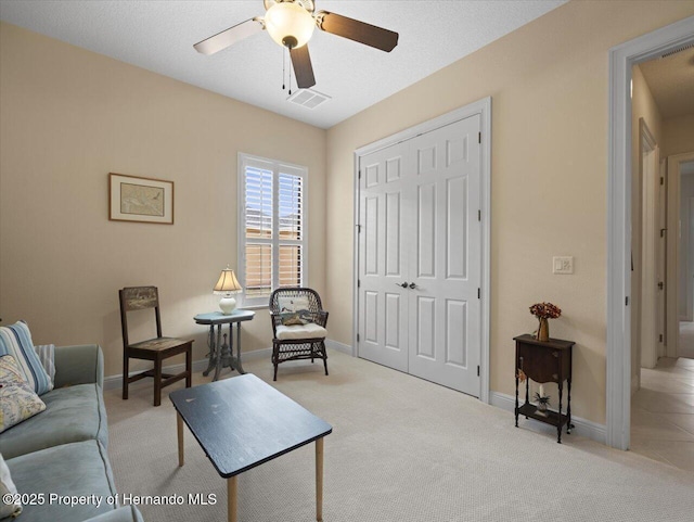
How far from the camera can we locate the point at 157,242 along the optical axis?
3.54 m

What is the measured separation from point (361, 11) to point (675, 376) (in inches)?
186

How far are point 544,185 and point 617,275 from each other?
2.72 ft

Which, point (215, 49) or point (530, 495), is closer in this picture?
point (530, 495)

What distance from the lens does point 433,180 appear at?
11.2 ft

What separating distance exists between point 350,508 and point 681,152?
529cm

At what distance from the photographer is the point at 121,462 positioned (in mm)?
2041

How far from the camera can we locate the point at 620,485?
185 cm

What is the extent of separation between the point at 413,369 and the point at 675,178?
13.1ft

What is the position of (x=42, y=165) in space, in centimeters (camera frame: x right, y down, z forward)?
(-266, -83, 293)

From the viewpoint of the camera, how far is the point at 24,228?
285cm

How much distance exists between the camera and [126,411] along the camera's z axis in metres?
2.75

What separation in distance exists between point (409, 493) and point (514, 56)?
3.27m

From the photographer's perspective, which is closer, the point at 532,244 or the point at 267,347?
the point at 532,244

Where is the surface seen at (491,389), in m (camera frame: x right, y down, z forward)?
(1.26, 1.11, 2.92)

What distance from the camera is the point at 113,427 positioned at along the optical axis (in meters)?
2.49

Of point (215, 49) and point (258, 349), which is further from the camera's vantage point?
point (258, 349)

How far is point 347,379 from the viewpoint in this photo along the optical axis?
3533mm

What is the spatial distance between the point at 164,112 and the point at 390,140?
2475 mm

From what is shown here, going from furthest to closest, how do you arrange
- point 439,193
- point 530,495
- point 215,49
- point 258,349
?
1. point 258,349
2. point 439,193
3. point 215,49
4. point 530,495

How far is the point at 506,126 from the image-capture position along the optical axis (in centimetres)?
284

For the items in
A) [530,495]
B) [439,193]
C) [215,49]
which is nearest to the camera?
[530,495]

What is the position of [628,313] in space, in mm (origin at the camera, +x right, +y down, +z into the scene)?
(1888, 349, 2252)
